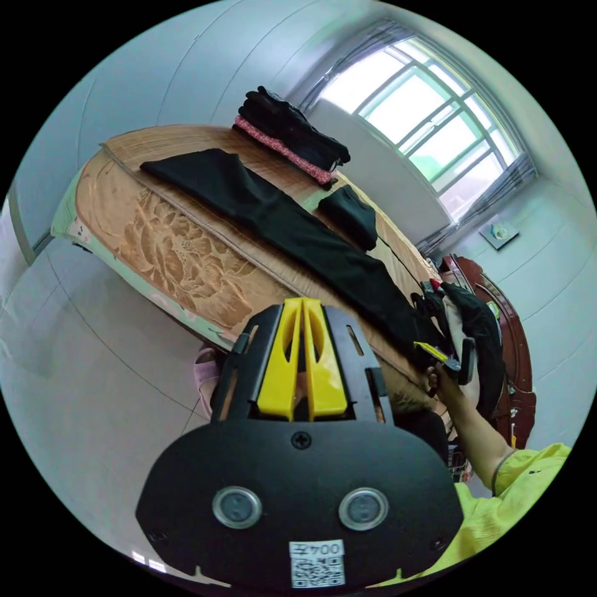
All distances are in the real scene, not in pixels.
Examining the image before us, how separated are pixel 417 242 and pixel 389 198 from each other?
877mm

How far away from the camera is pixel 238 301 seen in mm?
313

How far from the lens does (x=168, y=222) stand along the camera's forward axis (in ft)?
0.82

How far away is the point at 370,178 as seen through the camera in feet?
6.25

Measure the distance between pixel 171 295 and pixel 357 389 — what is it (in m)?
0.39

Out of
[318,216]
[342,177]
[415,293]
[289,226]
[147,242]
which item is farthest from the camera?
[342,177]

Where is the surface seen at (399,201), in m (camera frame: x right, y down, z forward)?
(1.419, -1.463, 2.024)

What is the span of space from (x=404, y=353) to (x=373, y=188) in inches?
95.96

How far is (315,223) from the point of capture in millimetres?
499

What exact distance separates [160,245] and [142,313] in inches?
21.19

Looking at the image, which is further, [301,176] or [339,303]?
[301,176]

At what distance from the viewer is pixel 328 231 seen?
517 millimetres

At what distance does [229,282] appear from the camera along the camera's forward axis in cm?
29.9

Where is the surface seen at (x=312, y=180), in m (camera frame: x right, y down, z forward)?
(0.061, -0.615, 0.749)

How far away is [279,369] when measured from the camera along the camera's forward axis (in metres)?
0.07

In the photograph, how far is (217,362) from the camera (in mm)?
625

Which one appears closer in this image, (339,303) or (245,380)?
(245,380)

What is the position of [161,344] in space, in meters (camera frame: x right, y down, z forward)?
(-0.572, 0.164, 0.577)

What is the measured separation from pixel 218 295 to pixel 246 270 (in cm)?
7.2

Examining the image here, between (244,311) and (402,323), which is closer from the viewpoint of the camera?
(244,311)

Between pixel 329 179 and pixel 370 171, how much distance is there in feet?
5.90

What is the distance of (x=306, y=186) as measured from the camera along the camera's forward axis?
0.65 m

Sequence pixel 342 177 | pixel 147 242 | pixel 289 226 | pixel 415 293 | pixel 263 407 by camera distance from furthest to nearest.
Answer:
pixel 342 177, pixel 415 293, pixel 289 226, pixel 147 242, pixel 263 407
